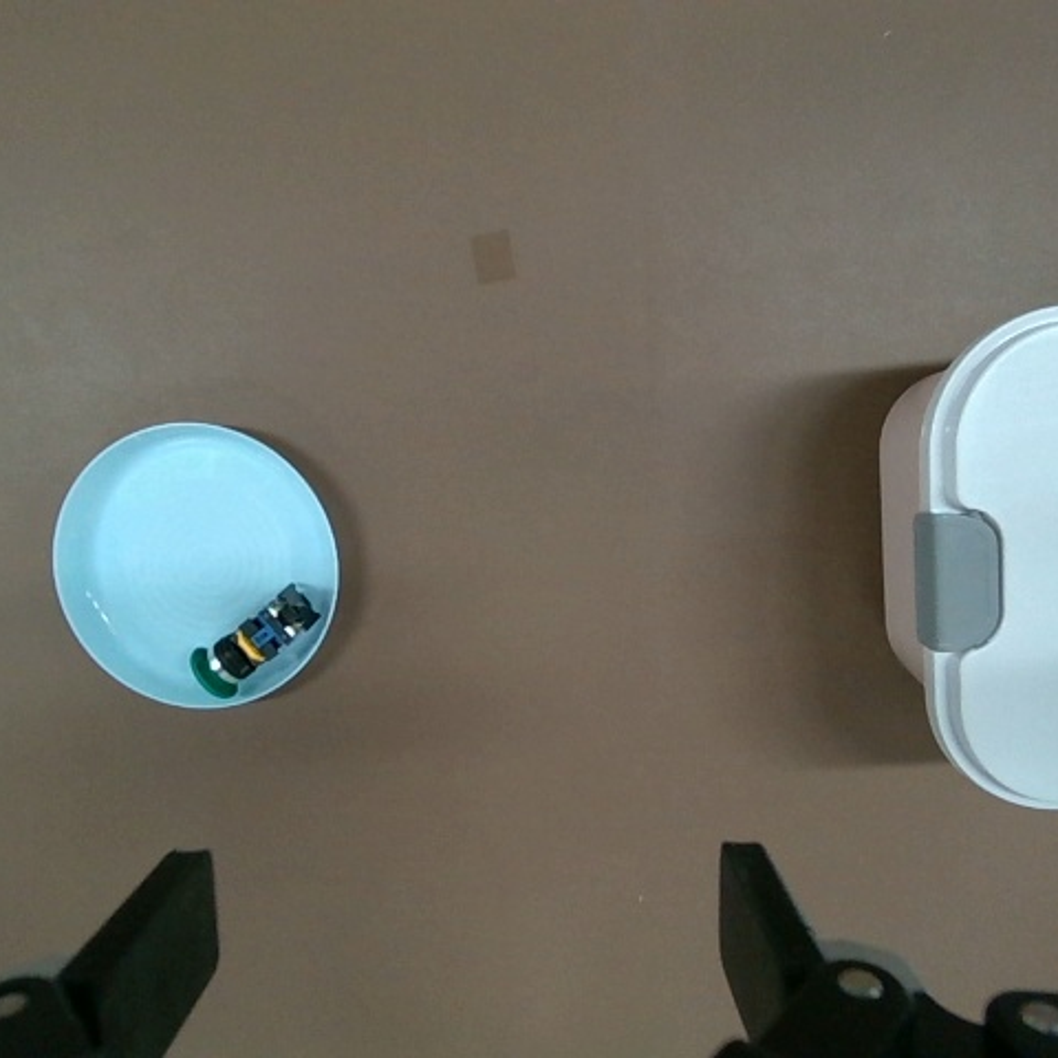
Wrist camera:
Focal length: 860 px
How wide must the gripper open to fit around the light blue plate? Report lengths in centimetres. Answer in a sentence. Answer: The light blue plate is roughly 18.4 centimeters across.
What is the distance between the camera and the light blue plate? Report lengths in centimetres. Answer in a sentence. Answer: Along the camera's viewing axis, the light blue plate is 55.2 centimeters out.
